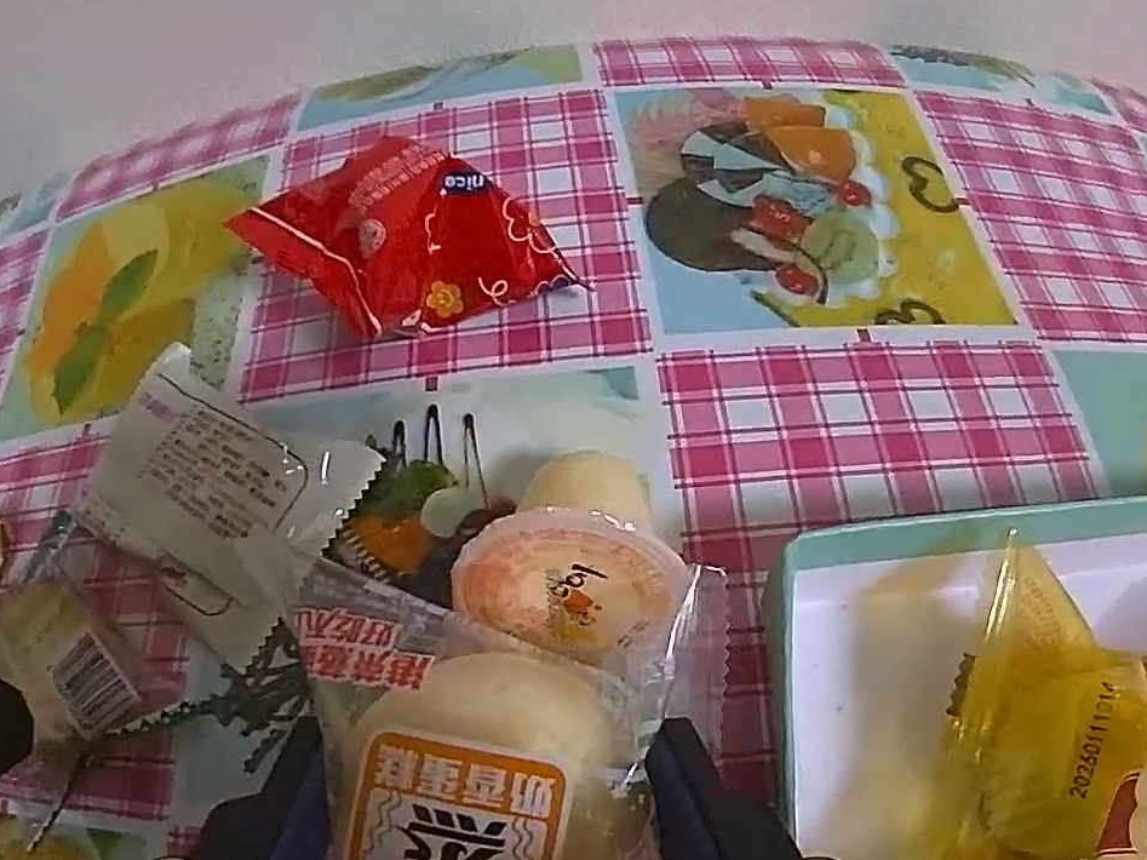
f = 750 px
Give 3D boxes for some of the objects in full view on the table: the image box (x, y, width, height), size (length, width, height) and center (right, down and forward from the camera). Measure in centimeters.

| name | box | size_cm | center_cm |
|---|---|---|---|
| white snack packet | [71, 344, 312, 327] | [7.5, 6.3, 1.9] | [-9.8, 1.5, 18.0] |

